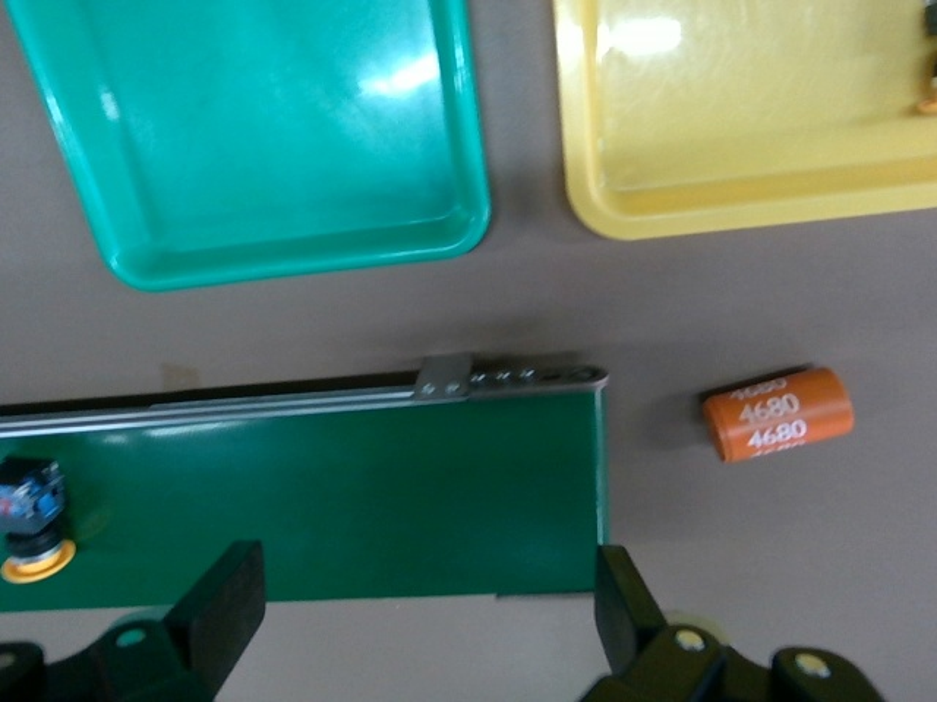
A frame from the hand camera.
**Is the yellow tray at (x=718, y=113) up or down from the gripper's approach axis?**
Move the gripper up.

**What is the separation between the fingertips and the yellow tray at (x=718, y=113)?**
Something like 30 cm.

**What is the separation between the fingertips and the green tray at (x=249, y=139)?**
Something like 30 cm.

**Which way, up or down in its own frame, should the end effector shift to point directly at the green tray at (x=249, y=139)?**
It's up in the gripper's frame.

